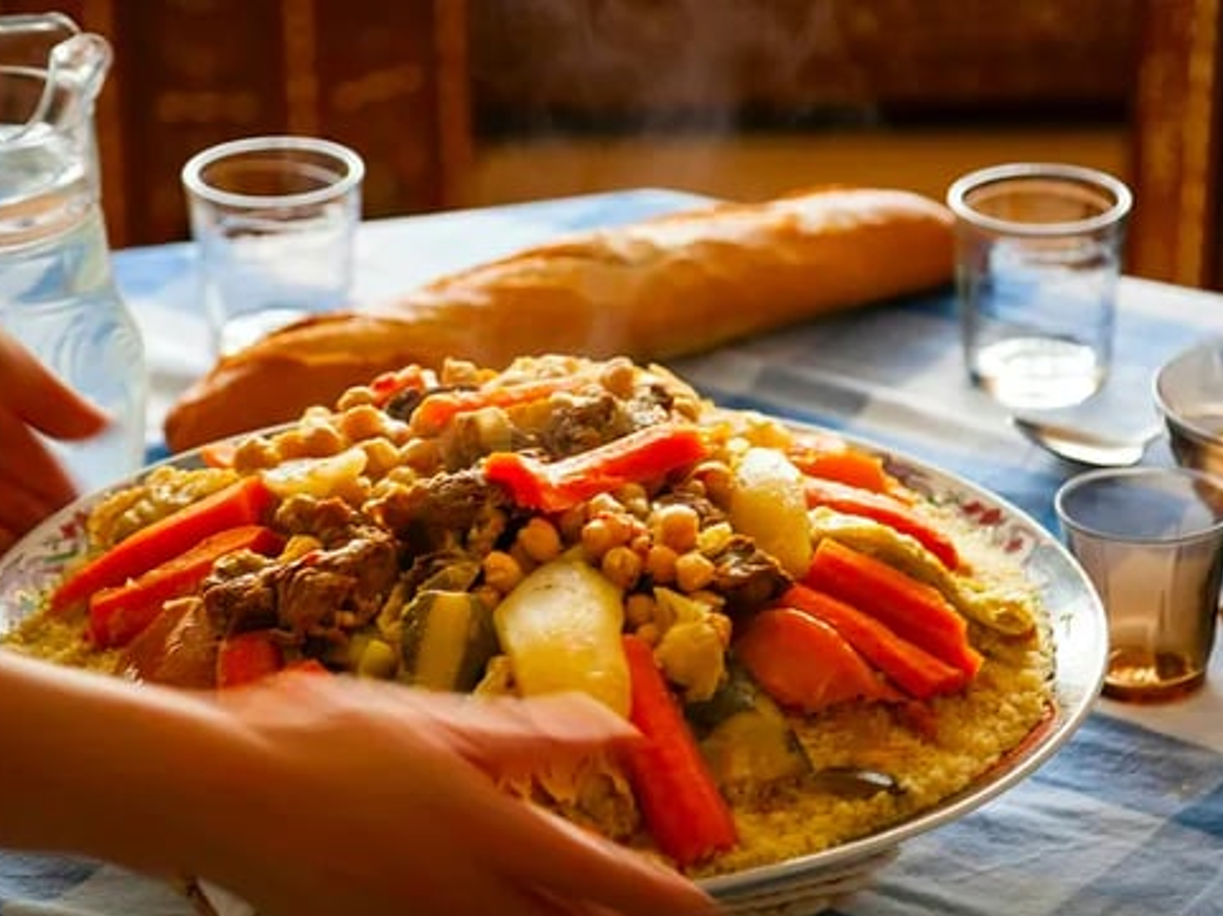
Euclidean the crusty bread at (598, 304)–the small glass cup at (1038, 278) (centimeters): 19
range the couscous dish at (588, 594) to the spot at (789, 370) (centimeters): 44
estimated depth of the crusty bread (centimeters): 166
